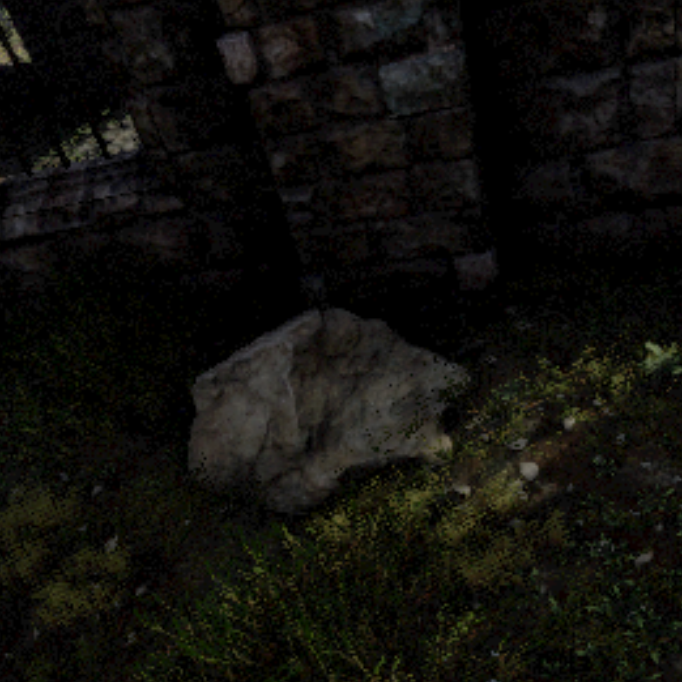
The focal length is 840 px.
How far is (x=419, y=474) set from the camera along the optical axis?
190 inches

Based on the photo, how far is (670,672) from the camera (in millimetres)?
3645

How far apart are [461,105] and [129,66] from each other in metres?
2.18

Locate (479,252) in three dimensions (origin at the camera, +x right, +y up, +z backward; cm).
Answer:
(90, 53, -578)

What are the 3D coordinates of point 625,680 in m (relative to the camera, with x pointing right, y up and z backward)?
(1.28, -1.55, -3.67)

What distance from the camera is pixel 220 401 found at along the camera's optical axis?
5405 mm

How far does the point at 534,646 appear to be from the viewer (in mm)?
3550

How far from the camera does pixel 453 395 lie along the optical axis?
5230 millimetres

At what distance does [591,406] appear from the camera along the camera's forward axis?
16.5 ft

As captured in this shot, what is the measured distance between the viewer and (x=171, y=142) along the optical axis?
6.01 m

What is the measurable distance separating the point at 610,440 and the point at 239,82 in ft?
9.95

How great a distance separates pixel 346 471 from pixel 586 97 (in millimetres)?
2666

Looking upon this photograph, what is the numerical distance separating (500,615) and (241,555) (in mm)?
1589

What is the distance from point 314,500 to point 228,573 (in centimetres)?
79

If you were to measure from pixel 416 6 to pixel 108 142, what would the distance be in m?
6.27

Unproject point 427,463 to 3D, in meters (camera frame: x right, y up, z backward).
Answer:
(0.50, -0.76, -4.95)

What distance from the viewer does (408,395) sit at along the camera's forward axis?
17.4 feet

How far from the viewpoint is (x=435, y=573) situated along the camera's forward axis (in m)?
4.21
